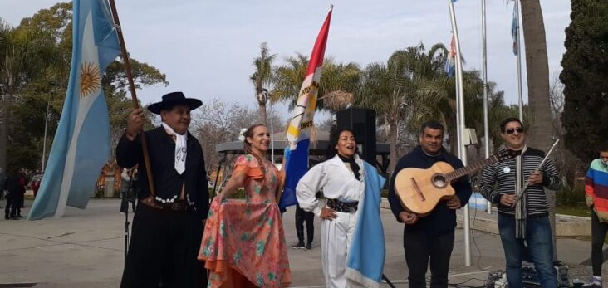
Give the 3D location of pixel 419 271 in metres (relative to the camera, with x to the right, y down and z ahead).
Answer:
(1.04, 1.15, 5.62)

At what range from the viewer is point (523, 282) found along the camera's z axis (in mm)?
6983

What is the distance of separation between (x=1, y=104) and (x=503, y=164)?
5529 centimetres

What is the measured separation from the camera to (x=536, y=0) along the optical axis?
9.44 m

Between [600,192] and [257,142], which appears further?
[600,192]

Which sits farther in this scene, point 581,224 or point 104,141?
point 581,224

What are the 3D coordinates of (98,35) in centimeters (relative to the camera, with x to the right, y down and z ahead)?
(-156, -83, 476)

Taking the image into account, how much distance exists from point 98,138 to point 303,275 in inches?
192

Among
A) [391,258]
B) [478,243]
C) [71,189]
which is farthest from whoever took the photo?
[478,243]

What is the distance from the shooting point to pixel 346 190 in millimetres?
5721

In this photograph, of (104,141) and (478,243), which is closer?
(104,141)

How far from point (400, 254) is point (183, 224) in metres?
7.20

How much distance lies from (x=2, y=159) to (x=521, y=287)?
98.3ft

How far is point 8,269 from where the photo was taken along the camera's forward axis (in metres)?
9.27

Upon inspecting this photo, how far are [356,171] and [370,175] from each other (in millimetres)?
134

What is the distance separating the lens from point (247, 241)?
18.1 feet

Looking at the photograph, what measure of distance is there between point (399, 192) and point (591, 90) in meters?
18.7

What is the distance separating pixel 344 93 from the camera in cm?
3437

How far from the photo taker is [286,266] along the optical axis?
5.71 metres

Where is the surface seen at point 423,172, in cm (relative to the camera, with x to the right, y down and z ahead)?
(109, 26, 573)

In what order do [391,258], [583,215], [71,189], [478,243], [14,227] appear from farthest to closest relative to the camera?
[583,215] > [14,227] > [478,243] > [391,258] > [71,189]

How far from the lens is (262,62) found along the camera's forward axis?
35078 millimetres

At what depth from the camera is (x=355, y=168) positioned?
5.83m
